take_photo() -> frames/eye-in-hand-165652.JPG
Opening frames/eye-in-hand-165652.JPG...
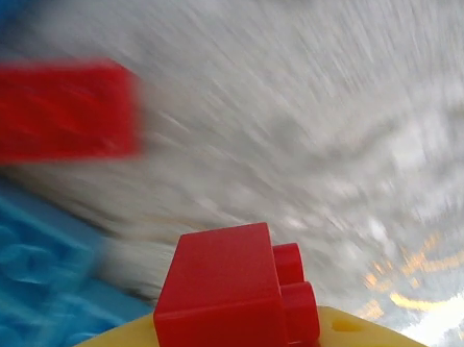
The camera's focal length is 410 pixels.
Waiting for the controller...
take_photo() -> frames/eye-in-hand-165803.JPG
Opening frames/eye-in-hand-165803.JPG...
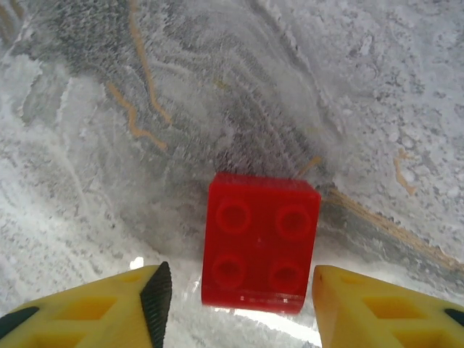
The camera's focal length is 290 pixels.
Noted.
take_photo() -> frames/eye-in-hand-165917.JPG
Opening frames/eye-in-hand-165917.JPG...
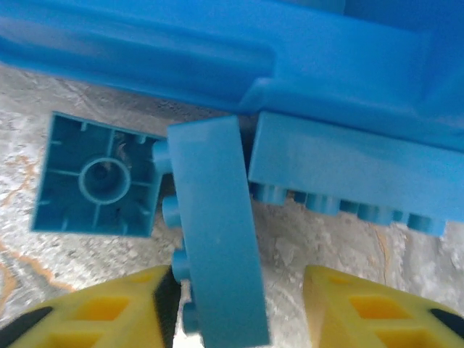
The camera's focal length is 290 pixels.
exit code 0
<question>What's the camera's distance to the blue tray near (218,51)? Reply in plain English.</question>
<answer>Close to 5.1 cm.</answer>
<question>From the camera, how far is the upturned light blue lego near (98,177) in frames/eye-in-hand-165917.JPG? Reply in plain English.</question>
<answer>Roughly 10.1 cm.</answer>
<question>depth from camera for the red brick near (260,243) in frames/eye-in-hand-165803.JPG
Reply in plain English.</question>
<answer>8.1 cm, roughly.</answer>
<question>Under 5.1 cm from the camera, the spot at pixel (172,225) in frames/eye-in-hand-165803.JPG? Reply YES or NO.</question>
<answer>NO.</answer>
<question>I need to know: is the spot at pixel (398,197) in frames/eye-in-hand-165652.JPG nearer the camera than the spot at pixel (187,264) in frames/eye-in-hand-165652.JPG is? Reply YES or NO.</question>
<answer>NO.</answer>
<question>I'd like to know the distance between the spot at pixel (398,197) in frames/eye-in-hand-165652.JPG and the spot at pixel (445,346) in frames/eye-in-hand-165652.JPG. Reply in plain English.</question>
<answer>roughly 6.1 cm</answer>
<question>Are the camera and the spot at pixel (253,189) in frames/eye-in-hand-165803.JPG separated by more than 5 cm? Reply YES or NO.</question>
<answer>YES.</answer>
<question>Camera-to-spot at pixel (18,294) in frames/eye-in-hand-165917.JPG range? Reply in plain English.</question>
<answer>Estimated at 10.6 cm.</answer>
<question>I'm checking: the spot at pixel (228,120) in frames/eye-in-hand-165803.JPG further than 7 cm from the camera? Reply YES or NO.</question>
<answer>YES.</answer>
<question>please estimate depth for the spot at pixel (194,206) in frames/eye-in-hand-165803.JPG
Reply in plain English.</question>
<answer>Close to 10.1 cm.</answer>
